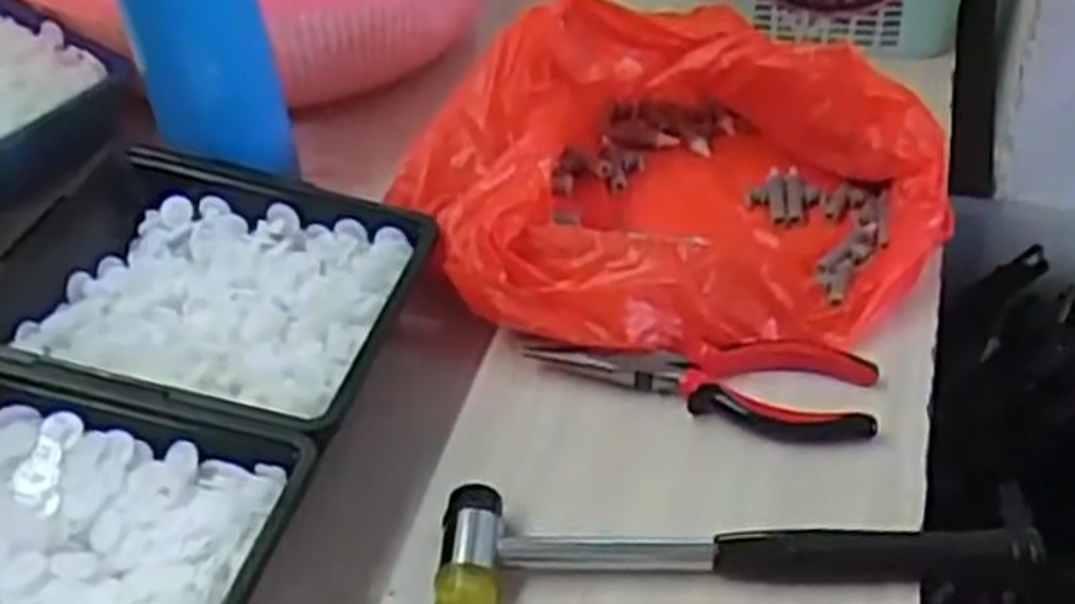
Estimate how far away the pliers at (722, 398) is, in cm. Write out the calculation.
Edges: (536, 341), (858, 440)
True size across the view ≈ 15.5 cm
Size in pixels = √((858 − 536)² + (440 − 341)²) = 337 px
Focal length ≈ 1160 px
Depth = focal length × true size ÷ size in pixels = 1160 × 15.5 ÷ 337 = 53.4 cm
